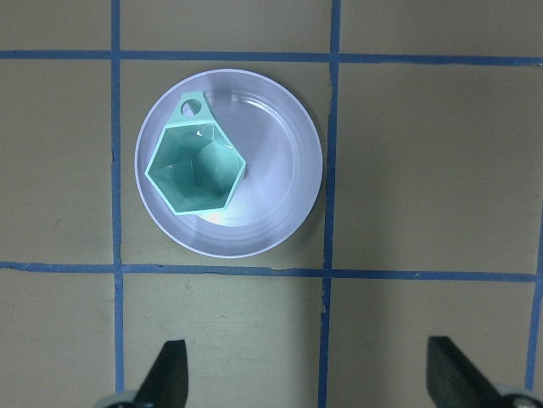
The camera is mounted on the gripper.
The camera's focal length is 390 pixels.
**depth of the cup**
44.2 cm

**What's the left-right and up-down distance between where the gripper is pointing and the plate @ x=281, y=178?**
0.4 cm left; 5.7 cm up

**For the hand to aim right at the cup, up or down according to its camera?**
Up

